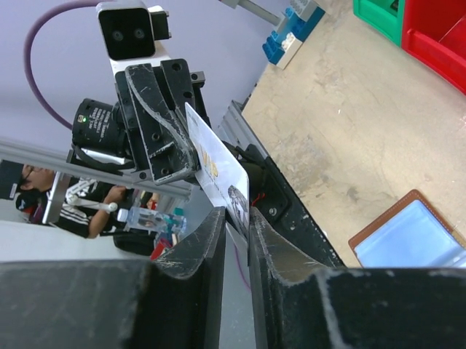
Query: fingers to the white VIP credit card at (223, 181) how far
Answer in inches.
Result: approximately 0.9 inches
